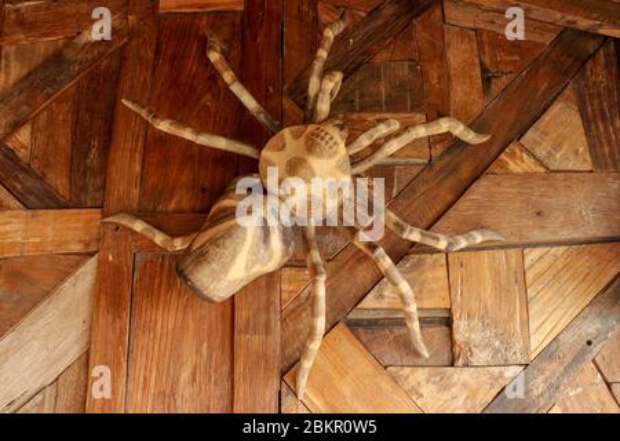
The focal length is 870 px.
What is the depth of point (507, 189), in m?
1.142
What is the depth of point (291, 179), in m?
0.997
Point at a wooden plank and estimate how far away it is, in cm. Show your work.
Pixel: (445, 179)
Edge pixels: (283, 364), (589, 36)
Size in the image = sqrt((589 - 283)^2 + (364 - 36)^2) = 449 px
True size: about 59.0 cm
Distance from the camera = focal length * true size / size in the image = 870 * 59.0 / 449 = 114.3 cm
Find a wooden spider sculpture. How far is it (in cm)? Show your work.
Pixel: (302, 160)
Edge pixels: (104, 221), (484, 135)
Size in the image = sqrt((484 - 104)^2 + (221 - 135)^2) = 390 px
True size: about 44.7 cm
Distance from the camera = focal length * true size / size in the image = 870 * 44.7 / 390 = 99.7 cm
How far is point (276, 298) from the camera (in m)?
1.109
